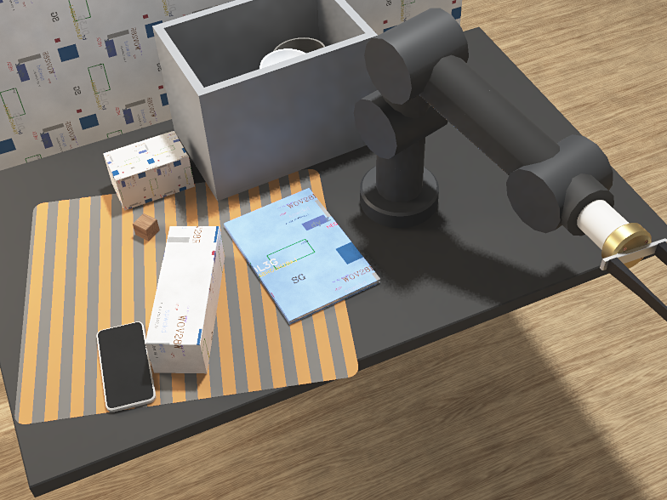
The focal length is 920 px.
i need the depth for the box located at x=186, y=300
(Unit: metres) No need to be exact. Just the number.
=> 1.3
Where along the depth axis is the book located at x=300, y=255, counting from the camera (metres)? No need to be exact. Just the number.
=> 1.4
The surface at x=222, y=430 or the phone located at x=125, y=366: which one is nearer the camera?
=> phone located at x=125, y=366
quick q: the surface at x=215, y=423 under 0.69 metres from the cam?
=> No
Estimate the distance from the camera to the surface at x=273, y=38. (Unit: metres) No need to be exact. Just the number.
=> 1.6
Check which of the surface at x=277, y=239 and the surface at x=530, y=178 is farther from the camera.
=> surface at x=277, y=239
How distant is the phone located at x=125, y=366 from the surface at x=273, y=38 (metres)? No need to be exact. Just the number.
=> 0.6
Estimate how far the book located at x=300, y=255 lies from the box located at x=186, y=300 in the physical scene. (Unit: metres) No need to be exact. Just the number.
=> 0.2
